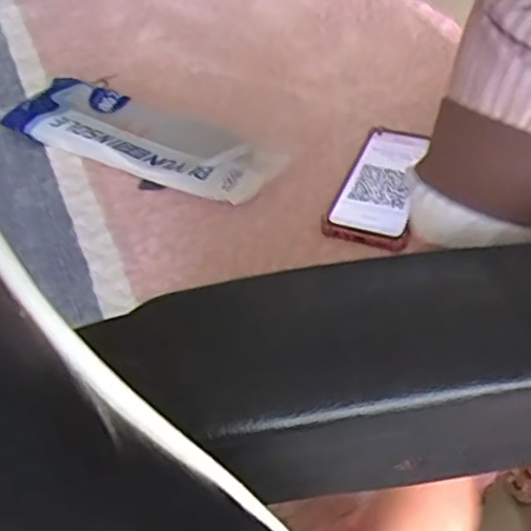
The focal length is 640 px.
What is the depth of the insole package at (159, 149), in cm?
64.8
